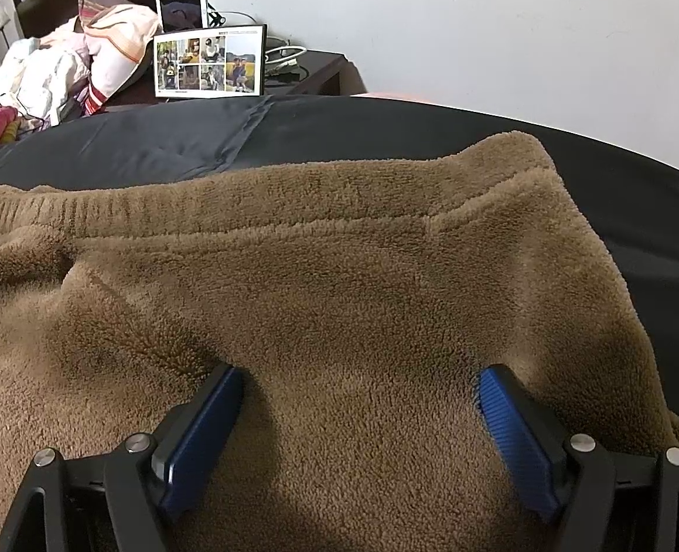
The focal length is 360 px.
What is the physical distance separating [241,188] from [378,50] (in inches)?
28.61

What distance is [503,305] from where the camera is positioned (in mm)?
108

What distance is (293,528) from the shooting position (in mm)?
80

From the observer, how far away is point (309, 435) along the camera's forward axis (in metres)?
0.10

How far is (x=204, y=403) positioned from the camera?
88 mm

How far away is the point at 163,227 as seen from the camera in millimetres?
124

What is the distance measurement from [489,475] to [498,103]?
750mm

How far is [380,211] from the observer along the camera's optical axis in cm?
12.0

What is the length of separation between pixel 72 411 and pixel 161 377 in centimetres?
3.9

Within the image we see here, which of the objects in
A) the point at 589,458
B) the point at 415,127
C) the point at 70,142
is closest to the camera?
the point at 589,458

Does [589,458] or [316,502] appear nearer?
[589,458]

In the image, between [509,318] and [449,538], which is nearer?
[449,538]

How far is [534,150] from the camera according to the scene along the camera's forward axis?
0.11m

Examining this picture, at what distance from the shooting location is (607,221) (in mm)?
159

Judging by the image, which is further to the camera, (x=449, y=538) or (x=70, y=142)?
(x=70, y=142)

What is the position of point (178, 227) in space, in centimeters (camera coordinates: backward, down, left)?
(-12.4, -1.8, 5.9)

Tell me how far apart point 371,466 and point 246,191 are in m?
0.10

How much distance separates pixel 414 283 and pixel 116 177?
0.21 meters

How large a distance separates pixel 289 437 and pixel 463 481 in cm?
5.1

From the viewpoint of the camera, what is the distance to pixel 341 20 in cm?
65.0

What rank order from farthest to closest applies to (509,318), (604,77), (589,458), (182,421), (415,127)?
(604,77)
(415,127)
(509,318)
(182,421)
(589,458)

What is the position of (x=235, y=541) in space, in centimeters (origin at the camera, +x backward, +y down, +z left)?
(-7.6, 7.2, 3.0)

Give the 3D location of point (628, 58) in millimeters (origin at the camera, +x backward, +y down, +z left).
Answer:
(-406, -395, -516)
